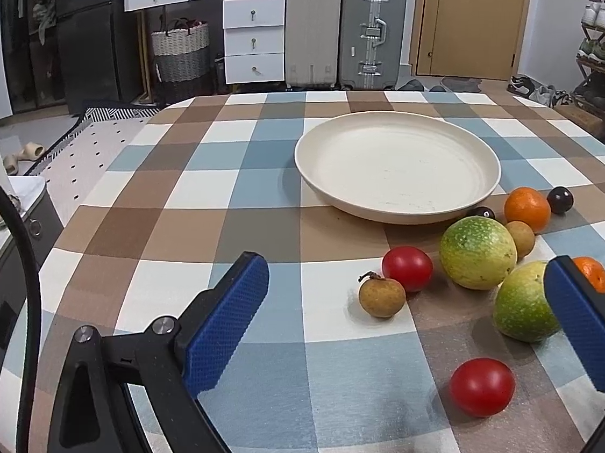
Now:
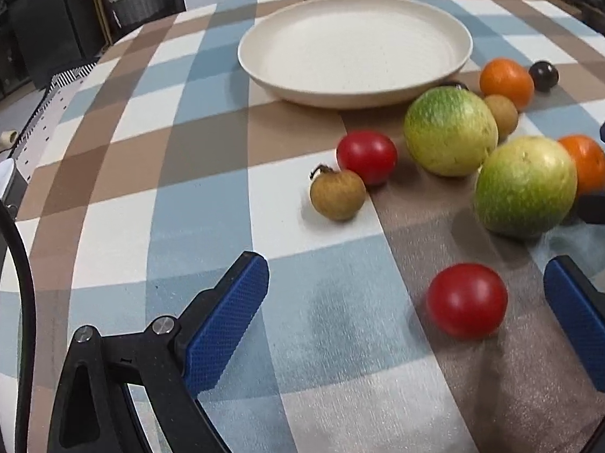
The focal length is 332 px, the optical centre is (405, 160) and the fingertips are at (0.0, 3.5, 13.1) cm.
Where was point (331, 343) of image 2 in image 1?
[367, 412]
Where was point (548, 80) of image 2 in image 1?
[564, 204]
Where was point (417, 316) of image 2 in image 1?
[439, 397]
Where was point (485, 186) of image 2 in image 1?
[503, 300]
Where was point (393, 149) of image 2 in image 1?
[430, 264]
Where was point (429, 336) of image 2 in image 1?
[448, 413]
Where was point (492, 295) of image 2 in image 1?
[502, 383]
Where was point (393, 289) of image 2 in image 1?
[422, 375]
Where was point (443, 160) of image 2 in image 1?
[471, 277]
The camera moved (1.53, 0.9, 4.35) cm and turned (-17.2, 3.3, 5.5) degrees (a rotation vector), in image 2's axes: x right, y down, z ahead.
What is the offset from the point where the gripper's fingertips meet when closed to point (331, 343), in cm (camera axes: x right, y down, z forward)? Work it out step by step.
Match in image 1: (367, 412)
Lens distortion: too large to triangulate
Estimated depth ≈ 13.3 cm
Right of the camera ≈ -3.4 cm
Down from the camera ≈ 8.5 cm
From the fingertips = (right, down, depth) - fingertips = (-3.4, 8.5, 13.3) - (0.0, 3.5, 13.1) = (-3.4, 5.0, 0.2) cm
Between the fingers? no
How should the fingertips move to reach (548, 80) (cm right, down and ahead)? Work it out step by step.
Match in image 1: (564, 204)
Lens distortion: too large to triangulate
Estimated depth ≈ 28.2 cm
Right of the camera ≈ 13.3 cm
Down from the camera ≈ -7.5 cm
From the fingertips = (right, down, depth) - fingertips = (13.3, -7.5, 28.2) - (0.0, 3.5, 13.1) = (13.3, -11.0, 15.1) cm
Between the fingers? no
